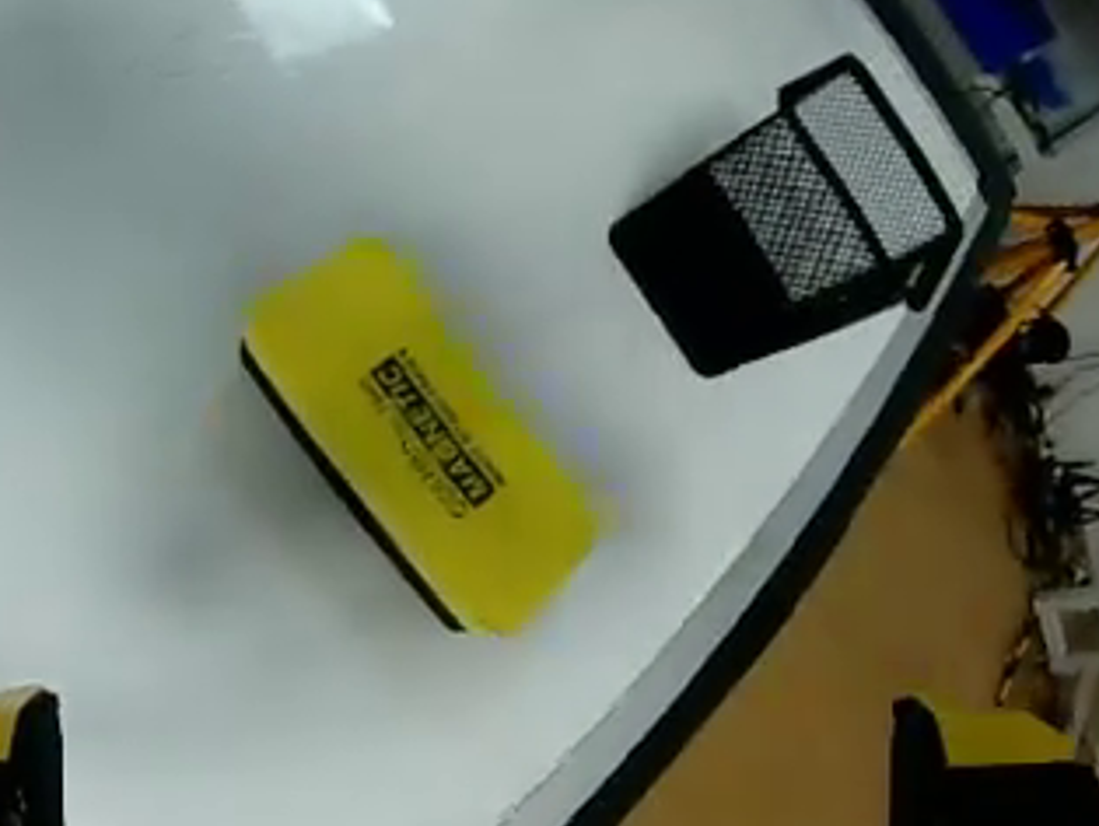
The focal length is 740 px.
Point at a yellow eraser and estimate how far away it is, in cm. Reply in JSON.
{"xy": [432, 456], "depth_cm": 19.3}
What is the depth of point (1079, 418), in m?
1.903
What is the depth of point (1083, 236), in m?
1.207
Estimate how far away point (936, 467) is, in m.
1.674
